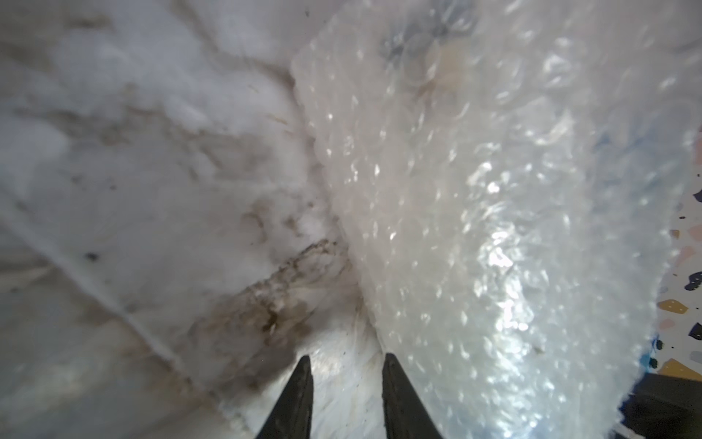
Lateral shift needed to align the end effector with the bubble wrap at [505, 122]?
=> right 4 centimeters
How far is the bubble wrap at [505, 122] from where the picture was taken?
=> about 6 centimeters
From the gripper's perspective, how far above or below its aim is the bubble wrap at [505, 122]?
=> up 8 centimeters
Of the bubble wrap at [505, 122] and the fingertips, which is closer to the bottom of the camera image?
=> the fingertips
